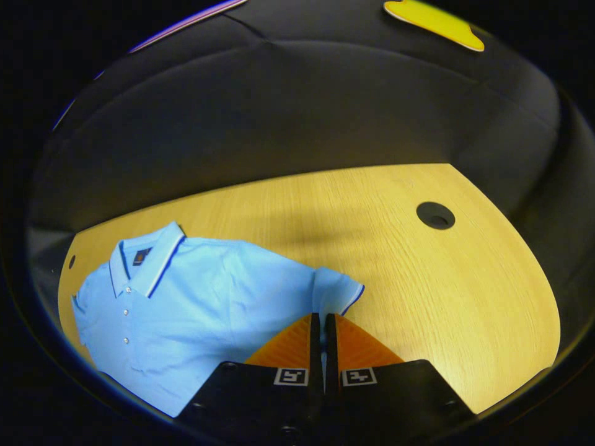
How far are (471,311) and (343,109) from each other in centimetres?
29.3

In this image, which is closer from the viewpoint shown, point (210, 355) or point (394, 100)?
point (210, 355)

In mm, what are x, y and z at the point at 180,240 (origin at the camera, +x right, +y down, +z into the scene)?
(-167, 25, 243)

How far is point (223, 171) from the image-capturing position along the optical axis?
28.7 centimetres

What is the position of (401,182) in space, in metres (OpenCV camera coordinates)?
(0.157, -0.072, 0.267)

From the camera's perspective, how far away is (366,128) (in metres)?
0.234

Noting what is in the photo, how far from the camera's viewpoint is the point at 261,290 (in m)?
0.185

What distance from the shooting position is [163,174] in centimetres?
25.8

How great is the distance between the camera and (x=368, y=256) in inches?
7.36

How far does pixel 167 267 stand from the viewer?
0.714 ft

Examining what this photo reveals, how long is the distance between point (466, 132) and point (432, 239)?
25.3 cm

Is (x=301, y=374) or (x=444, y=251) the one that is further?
(x=444, y=251)

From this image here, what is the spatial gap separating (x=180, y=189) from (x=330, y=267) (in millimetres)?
293

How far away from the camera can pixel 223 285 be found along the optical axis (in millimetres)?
193

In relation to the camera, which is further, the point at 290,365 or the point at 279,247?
the point at 279,247

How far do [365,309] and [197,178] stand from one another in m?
0.311

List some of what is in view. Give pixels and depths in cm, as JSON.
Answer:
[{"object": "wooden table", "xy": [450, 279], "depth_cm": 14.6}, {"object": "blue shirt", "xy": [202, 292], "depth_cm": 19.0}, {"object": "worktop", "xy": [420, 292], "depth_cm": 14.7}]

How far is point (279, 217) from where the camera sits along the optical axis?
251 mm
